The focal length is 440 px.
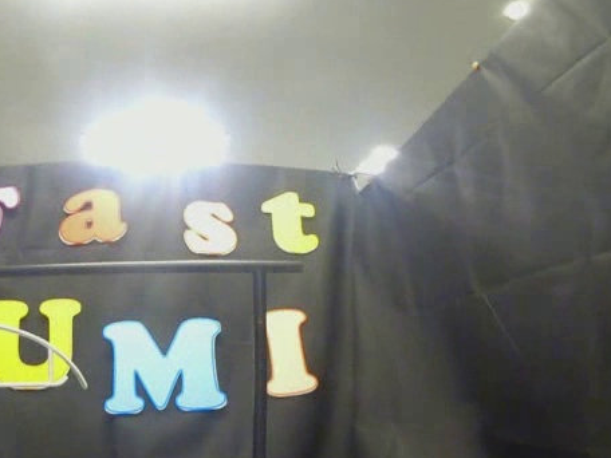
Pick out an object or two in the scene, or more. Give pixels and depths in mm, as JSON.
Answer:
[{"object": "black rail", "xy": [59, 271], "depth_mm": 489}]

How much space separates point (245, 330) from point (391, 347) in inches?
17.27

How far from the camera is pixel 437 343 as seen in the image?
3.268ft

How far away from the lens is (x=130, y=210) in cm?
135.9

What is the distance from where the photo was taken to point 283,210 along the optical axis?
61.11 inches

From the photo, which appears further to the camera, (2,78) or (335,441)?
(2,78)

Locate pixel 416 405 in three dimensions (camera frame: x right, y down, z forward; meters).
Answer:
(0.304, 0.468, 0.979)

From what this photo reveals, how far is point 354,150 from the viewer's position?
3678 millimetres

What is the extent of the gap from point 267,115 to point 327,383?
2.450 metres

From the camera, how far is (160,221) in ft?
4.497

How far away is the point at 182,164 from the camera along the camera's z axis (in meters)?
1.547

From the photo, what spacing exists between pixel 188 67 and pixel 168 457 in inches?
99.17

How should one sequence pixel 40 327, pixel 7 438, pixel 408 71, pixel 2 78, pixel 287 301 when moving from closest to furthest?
1. pixel 7 438
2. pixel 40 327
3. pixel 287 301
4. pixel 2 78
5. pixel 408 71

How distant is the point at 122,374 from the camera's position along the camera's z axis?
104.2cm

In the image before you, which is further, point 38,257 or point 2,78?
point 2,78

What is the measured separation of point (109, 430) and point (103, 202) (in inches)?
33.37

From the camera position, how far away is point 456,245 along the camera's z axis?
3.223ft

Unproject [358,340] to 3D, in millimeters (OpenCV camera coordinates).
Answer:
(171, 372, 1269)
